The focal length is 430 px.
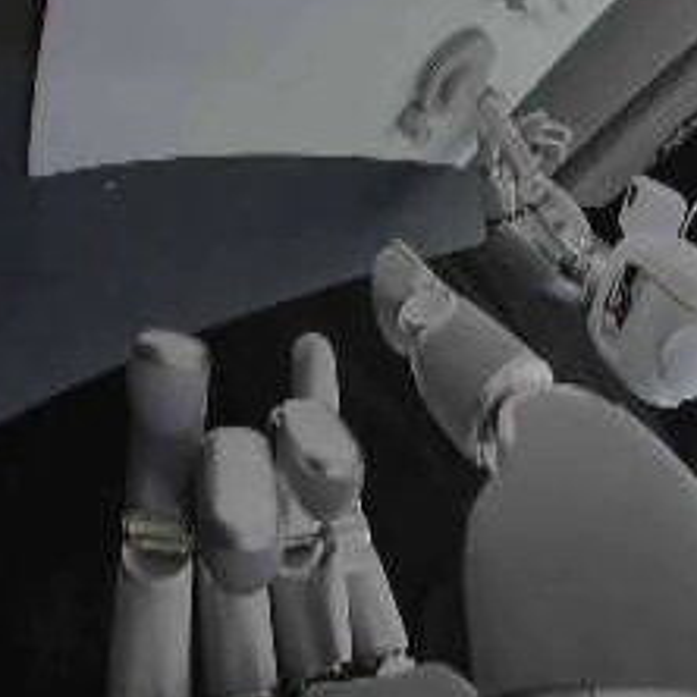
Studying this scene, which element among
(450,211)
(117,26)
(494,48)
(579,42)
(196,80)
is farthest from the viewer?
(450,211)

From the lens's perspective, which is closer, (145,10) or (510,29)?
(145,10)

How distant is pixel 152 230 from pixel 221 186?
0.145 feet

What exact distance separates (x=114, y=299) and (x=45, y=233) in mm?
78

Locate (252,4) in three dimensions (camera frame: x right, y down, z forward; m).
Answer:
(-0.041, -0.111, 0.152)

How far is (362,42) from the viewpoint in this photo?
207 millimetres

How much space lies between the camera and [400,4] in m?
0.20

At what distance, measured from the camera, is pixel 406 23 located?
21.1 centimetres

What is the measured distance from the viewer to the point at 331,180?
316mm

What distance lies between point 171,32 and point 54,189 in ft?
0.24

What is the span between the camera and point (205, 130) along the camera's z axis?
0.639 feet

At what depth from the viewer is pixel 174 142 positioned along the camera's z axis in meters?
0.19

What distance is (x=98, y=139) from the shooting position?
0.512 feet

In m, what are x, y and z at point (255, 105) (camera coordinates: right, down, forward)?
(-0.048, -0.098, 0.203)

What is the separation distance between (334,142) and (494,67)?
145 mm

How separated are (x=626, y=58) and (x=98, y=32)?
0.59 m

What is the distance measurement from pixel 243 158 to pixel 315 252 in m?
0.17

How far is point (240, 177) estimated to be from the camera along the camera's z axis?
0.25 meters

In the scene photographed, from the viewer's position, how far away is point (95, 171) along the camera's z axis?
6.75 inches

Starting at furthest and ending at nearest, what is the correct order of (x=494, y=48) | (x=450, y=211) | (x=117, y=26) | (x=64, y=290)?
(x=450, y=211)
(x=494, y=48)
(x=64, y=290)
(x=117, y=26)

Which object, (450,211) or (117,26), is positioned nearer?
(117,26)

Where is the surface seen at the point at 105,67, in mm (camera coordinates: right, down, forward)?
(-90, -83, 133)

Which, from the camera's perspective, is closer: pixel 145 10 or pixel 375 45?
pixel 145 10
